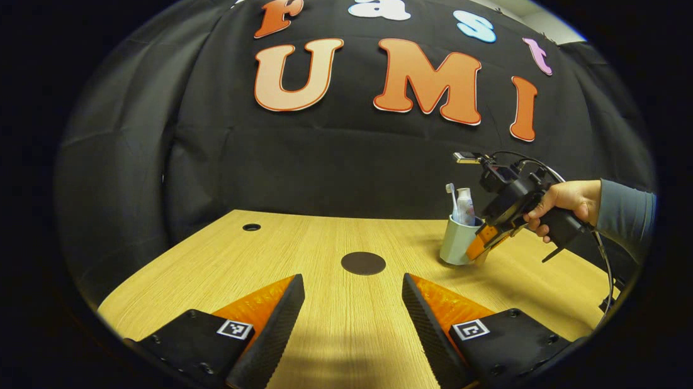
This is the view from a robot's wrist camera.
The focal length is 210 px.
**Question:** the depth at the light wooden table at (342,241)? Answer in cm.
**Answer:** about 52.4 cm

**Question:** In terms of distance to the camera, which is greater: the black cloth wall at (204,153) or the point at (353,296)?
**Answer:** the black cloth wall at (204,153)

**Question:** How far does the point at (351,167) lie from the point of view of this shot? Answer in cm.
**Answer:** about 64.0 cm

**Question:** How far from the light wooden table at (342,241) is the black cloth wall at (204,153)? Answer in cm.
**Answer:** about 58.0 cm

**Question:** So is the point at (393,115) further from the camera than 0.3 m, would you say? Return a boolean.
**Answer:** true

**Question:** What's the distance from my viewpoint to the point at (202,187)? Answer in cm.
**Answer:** about 59.2 cm

